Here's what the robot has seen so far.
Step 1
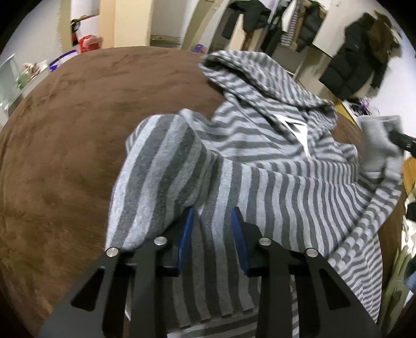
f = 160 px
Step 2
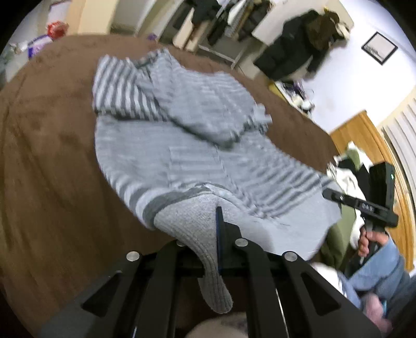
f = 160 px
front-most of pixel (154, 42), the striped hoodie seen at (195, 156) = striped hoodie seen at (195, 156)
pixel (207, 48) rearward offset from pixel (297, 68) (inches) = 13
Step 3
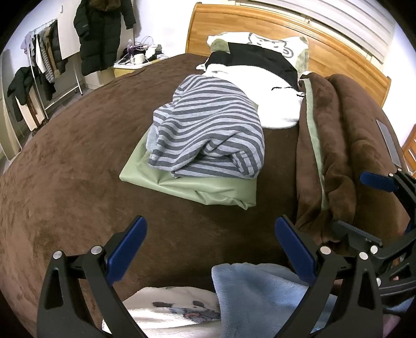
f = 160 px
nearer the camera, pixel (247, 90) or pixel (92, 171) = pixel (92, 171)
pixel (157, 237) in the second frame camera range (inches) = 8
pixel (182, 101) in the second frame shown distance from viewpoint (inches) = 12
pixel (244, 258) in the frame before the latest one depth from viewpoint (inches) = 3
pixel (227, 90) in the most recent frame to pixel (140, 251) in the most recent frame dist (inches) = 14
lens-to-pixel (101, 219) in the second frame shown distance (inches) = 7
